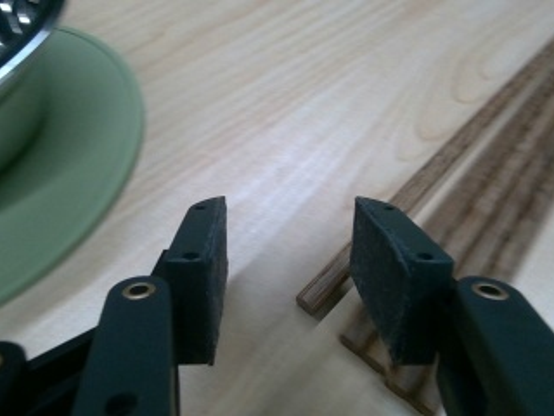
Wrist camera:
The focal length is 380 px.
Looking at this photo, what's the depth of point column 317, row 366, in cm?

11.5 centimetres.

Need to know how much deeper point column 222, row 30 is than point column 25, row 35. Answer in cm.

10.7 centimetres.

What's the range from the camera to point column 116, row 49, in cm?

19.5 centimetres.

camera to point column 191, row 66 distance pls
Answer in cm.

19.0 centimetres.

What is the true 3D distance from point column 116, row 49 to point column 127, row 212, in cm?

10.7 centimetres.

